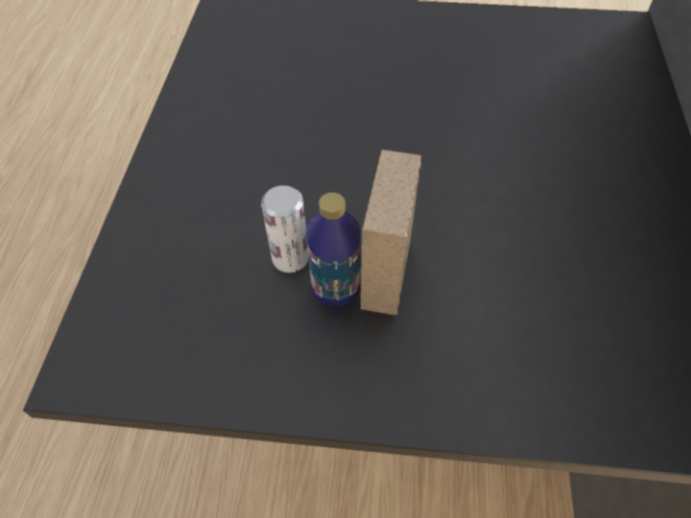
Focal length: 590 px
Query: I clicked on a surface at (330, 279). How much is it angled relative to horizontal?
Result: 90°.
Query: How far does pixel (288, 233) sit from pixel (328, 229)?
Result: 88 millimeters.
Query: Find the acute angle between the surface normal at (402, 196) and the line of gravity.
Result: 0°.
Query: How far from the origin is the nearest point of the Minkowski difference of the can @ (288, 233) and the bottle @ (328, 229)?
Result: 20 millimeters.
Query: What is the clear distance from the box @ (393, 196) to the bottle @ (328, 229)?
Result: 8 millimeters.
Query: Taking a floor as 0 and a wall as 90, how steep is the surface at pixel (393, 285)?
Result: 90°.
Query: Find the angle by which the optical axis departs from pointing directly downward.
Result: 35°.
